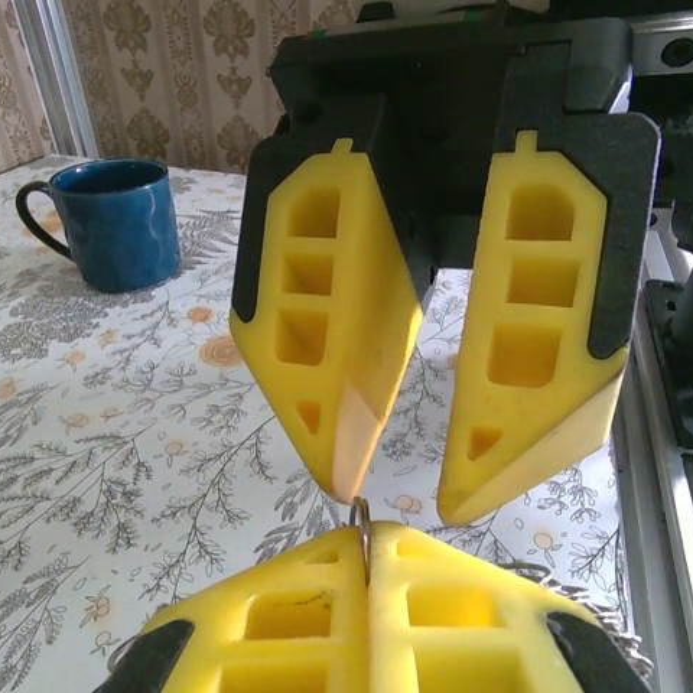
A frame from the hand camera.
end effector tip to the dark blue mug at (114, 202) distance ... 15 in
